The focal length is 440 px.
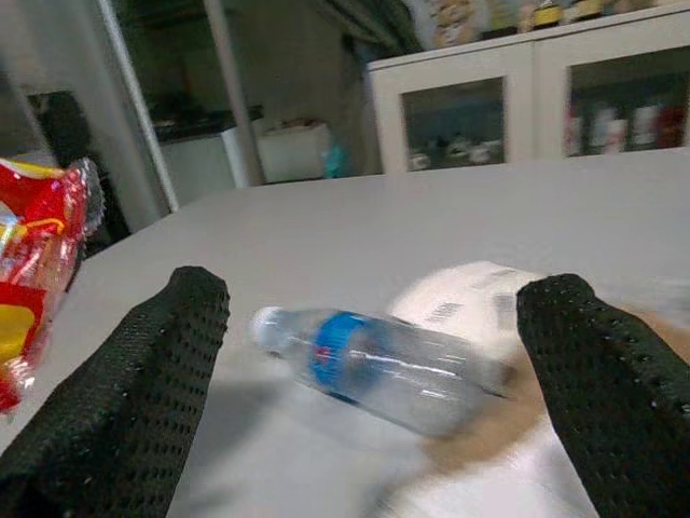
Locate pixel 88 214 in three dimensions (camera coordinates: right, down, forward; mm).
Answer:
(-100, -15, 171)

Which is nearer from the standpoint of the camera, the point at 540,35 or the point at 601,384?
the point at 601,384

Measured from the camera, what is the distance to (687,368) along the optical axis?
0.063 m

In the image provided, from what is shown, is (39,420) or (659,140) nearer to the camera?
(39,420)

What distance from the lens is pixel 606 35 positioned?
0.862 metres

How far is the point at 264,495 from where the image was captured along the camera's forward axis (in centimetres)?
21.0

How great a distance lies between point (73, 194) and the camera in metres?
0.166

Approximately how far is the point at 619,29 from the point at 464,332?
903mm

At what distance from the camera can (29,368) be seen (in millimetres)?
156

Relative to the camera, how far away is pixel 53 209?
0.536 feet

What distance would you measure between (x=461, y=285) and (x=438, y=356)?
0.080 m

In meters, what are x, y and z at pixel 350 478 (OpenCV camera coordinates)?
(0.003, 0.108, 0.210)

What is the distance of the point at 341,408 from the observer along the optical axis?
10.05 inches

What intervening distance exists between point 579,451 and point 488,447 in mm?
130

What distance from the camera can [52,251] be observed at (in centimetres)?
16.1

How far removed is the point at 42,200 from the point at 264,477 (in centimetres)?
16.1
